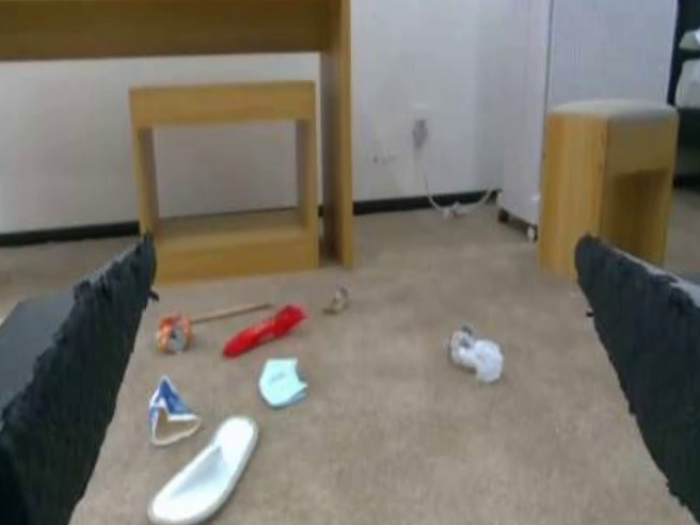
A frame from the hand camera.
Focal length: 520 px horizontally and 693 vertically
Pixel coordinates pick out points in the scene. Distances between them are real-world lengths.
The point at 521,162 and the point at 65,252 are 1.8 metres apart.
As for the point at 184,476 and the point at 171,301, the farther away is the point at 171,301.
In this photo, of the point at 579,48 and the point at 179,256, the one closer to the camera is the point at 179,256.
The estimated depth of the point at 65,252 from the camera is 2.0 metres.
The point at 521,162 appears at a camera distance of 2.1 metres.
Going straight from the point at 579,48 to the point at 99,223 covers 2.0 metres.
